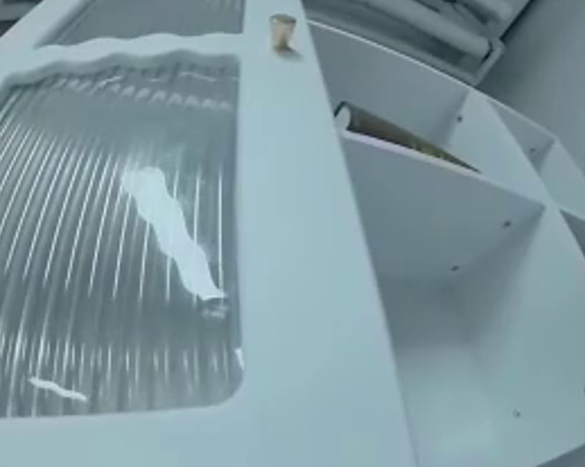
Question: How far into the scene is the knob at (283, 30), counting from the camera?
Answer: 25.4 centimeters.

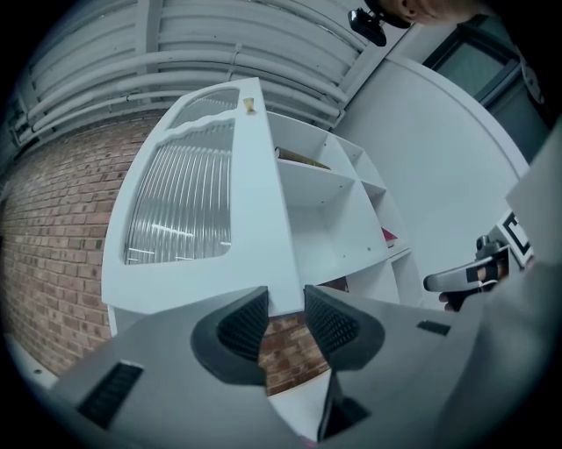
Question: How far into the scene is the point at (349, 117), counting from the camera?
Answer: 106.8 centimeters.

